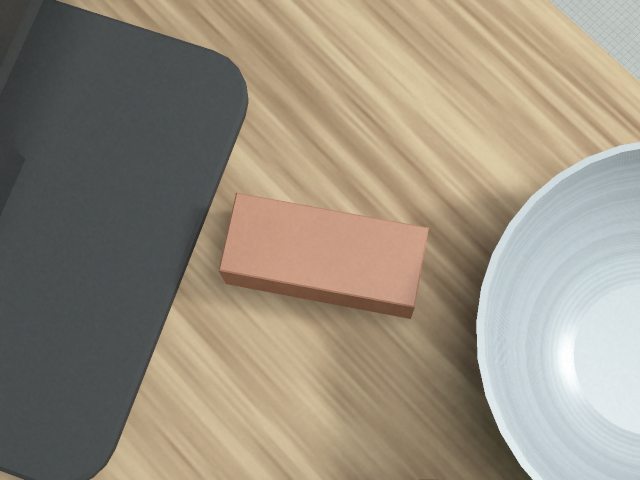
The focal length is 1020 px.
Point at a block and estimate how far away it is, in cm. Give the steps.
Position in the image: (323, 255)
Endpoints: (226, 237), (420, 273)
Apparent span = √((420 - 226)² + (273 - 237)²) = 197 px
Actual span ≈ 8.7 cm
Depth = focal length · actual span / apparent span = 1020 · 8.7 / 197 = 45.0 cm
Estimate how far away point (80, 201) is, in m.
0.48
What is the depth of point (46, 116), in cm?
49.2
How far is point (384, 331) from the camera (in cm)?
47.2
